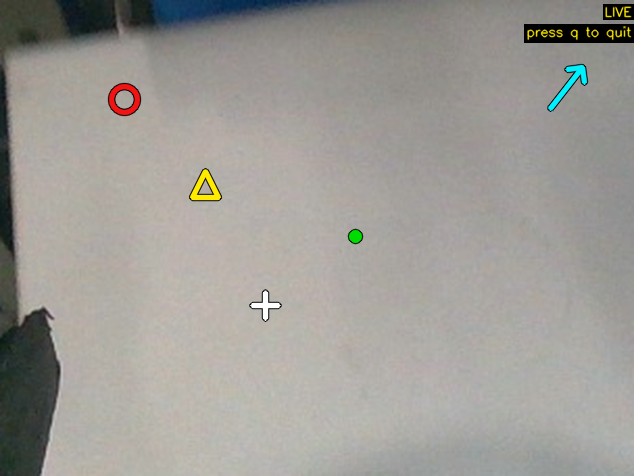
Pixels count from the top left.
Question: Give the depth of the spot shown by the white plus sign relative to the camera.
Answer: roughly 26.5 centimetres

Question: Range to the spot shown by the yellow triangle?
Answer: roughly 28.4 centimetres

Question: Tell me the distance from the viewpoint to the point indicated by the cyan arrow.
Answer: roughly 30.8 centimetres

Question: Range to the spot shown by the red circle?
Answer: roughly 30.1 centimetres

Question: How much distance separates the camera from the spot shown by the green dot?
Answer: roughly 27.6 centimetres

